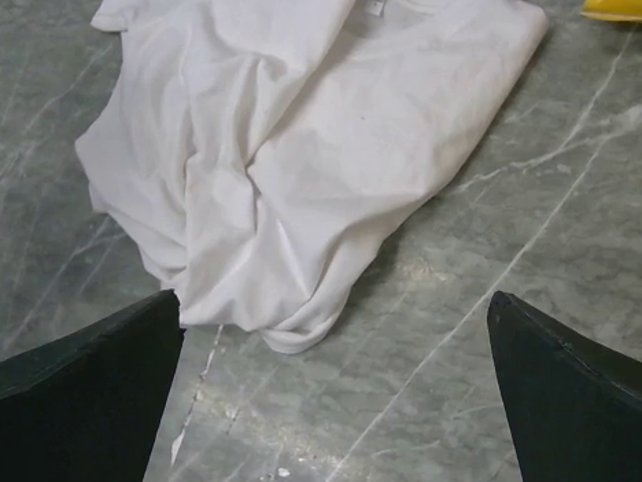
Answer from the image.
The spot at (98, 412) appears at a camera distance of 105 millimetres.
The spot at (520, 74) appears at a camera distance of 357 millimetres.
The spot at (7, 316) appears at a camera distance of 487 millimetres.
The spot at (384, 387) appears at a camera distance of 356 millimetres.
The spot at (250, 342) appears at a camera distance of 397 millimetres.
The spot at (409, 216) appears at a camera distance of 374 millimetres.
